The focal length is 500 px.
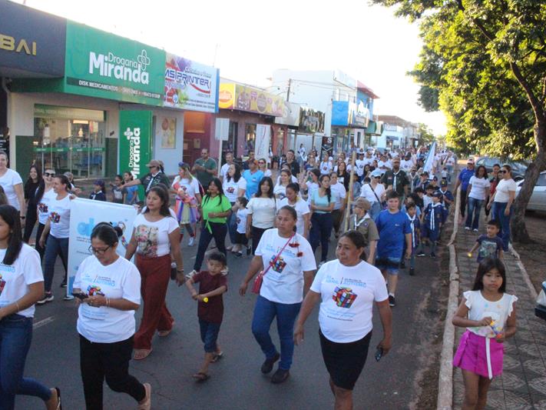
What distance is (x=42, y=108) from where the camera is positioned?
47.1 ft

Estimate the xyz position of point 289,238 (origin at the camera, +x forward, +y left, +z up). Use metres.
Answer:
(4.80, -0.15, -0.32)

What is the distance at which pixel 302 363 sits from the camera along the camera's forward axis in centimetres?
540

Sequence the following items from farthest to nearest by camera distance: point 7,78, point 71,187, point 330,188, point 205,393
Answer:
1. point 7,78
2. point 330,188
3. point 71,187
4. point 205,393

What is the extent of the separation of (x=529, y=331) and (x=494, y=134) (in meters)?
8.83

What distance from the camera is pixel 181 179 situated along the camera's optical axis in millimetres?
9746

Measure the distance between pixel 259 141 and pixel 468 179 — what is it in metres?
9.86

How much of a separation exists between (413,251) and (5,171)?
691 centimetres

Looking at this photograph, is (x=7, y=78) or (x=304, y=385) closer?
(x=304, y=385)

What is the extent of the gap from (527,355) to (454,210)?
1456 cm

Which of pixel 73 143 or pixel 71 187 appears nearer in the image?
pixel 71 187

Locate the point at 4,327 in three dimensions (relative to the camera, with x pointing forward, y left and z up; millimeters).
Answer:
(3466, 1860, -847)

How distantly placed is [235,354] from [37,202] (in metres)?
3.83

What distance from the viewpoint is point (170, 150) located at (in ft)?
69.0

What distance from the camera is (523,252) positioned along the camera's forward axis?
11901 millimetres

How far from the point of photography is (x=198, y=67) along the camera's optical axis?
2006 cm

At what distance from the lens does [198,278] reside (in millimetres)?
4776

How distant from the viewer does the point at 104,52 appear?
14.2 meters

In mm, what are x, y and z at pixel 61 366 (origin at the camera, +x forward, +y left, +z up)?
(4888, 2066, -1577)

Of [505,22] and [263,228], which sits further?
[505,22]

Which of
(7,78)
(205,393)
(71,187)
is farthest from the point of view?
(7,78)

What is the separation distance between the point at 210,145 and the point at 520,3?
18.5m

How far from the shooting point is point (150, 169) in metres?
9.35
